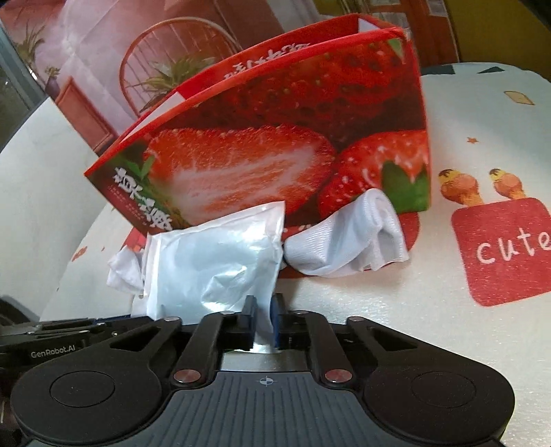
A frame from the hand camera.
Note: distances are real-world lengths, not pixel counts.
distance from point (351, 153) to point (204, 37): 59.8 cm
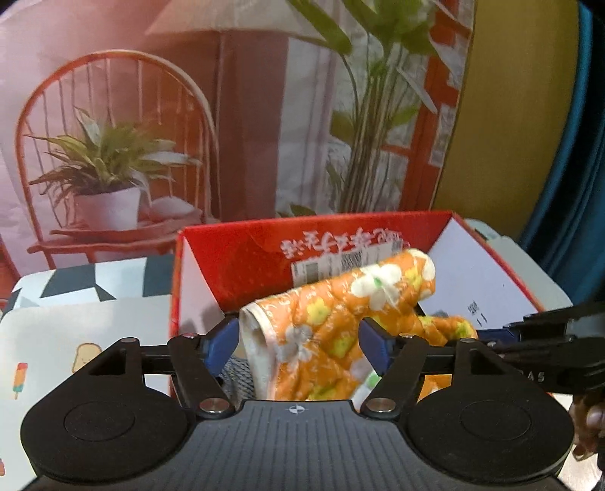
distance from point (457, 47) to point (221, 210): 58.4 cm
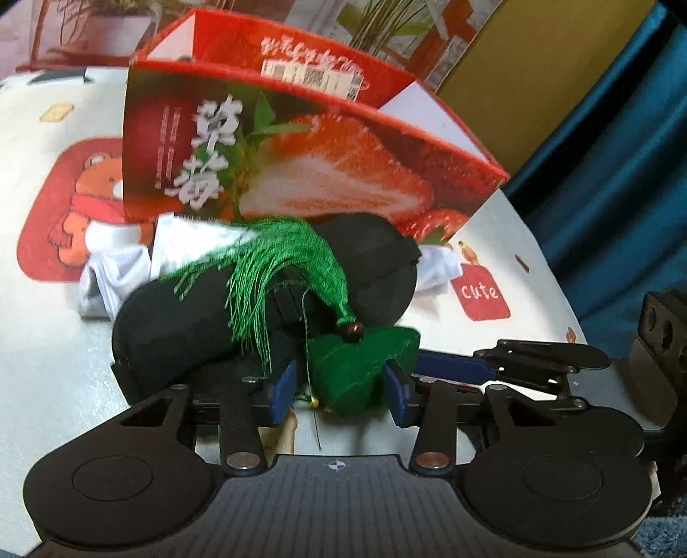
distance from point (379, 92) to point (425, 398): 39.5 cm
